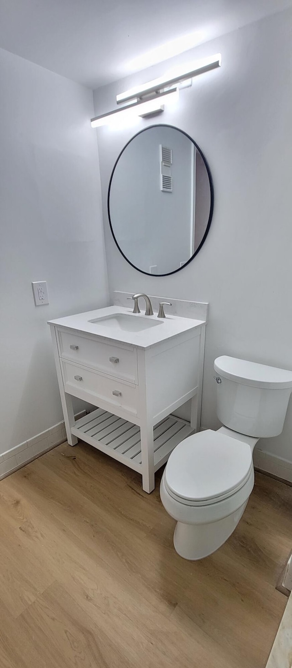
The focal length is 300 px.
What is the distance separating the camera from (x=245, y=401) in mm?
1385

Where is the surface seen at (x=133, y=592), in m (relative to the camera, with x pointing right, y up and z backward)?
(-0.05, -0.97, -1.14)

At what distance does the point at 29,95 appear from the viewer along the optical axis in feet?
5.03

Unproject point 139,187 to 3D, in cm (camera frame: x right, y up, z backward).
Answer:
(-4, 86, -178)

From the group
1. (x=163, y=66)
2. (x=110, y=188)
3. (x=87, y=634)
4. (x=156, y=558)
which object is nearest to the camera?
(x=87, y=634)

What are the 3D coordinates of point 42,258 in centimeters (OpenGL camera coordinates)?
(-58, 43, -172)

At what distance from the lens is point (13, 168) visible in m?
1.51

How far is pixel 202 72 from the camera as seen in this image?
49.7 inches

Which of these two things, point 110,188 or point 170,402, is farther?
point 110,188

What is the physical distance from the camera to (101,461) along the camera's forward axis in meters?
1.82

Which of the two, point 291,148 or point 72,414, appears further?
point 72,414

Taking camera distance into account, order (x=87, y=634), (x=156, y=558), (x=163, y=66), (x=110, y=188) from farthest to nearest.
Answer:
1. (x=110, y=188)
2. (x=163, y=66)
3. (x=156, y=558)
4. (x=87, y=634)

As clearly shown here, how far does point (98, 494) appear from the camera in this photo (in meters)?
1.58

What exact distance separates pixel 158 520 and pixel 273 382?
826 mm

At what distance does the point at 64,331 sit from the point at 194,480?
0.99 m

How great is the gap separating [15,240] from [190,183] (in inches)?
37.4

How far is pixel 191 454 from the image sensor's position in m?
1.22

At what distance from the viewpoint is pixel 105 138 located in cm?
187

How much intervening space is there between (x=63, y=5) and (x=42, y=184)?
27.9 inches

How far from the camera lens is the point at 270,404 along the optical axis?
1.36 m

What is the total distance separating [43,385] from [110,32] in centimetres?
176

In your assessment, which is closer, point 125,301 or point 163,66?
point 163,66

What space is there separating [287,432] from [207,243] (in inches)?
41.6
